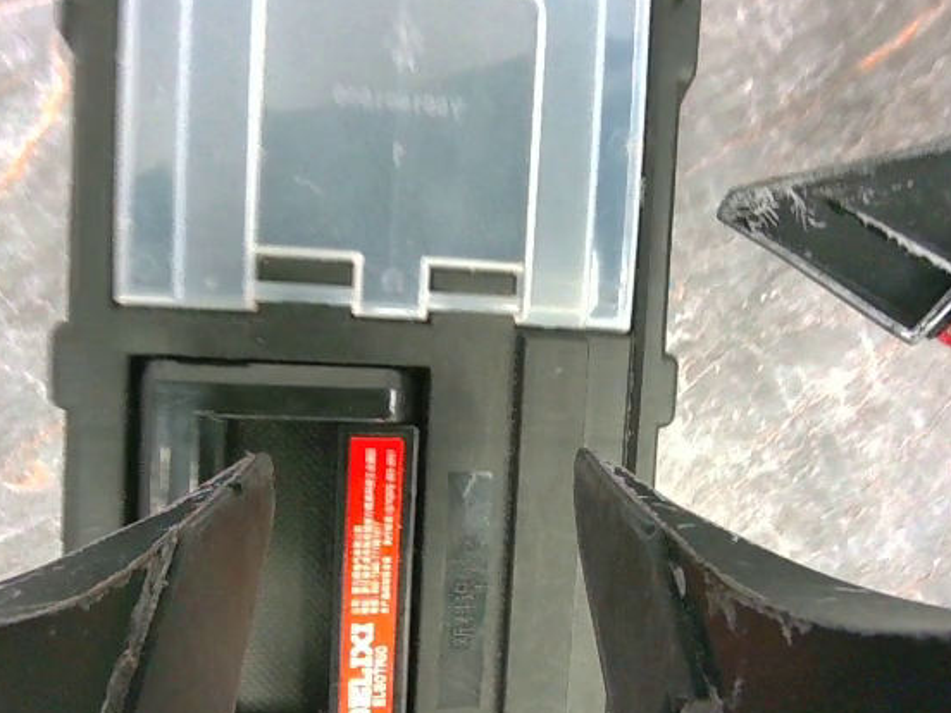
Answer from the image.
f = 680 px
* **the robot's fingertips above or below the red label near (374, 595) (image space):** Above
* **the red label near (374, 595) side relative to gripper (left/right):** Left
